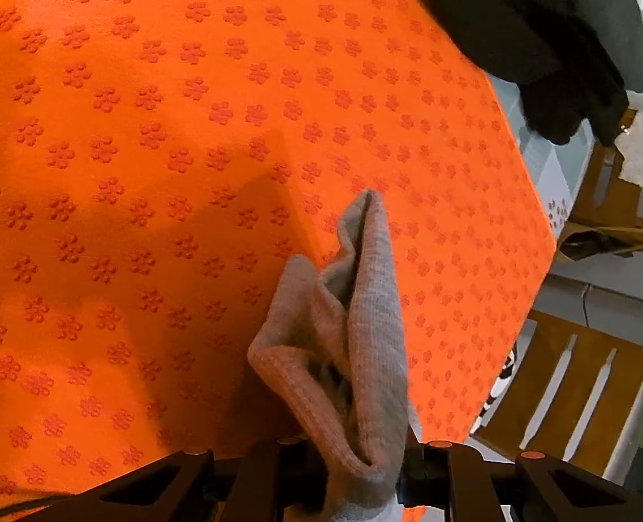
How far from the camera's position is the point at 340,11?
0.210 metres

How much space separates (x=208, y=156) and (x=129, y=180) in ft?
0.125

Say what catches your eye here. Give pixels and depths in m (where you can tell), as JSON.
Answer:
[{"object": "orange flower-patterned mat", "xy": [144, 155], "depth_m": 0.166}, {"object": "grey knit garment", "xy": [348, 337]}]

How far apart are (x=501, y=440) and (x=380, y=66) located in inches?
36.21

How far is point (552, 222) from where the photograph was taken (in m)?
0.439

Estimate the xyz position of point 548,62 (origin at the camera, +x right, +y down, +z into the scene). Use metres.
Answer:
(0.186, -0.179, 0.299)

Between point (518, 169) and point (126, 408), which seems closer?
point (126, 408)

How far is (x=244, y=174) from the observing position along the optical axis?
0.198m

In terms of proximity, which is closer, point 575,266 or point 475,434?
point 475,434

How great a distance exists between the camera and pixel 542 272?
43.8cm

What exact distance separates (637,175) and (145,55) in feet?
3.581

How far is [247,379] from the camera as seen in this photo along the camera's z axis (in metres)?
0.219

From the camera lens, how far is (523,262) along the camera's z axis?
0.404 meters

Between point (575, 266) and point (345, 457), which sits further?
point (575, 266)

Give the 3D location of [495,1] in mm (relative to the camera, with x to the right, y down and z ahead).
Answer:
(117, -194, 247)

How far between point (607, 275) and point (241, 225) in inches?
46.20

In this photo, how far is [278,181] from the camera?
0.211 meters

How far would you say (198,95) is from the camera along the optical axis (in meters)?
0.174
